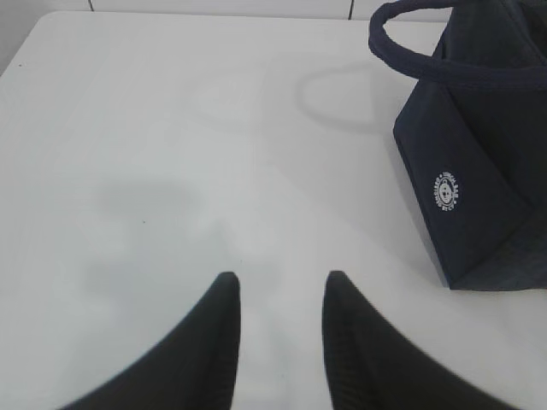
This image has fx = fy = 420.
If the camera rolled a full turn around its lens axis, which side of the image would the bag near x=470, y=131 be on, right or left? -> Right.
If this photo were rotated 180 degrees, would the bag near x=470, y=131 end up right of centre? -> No.
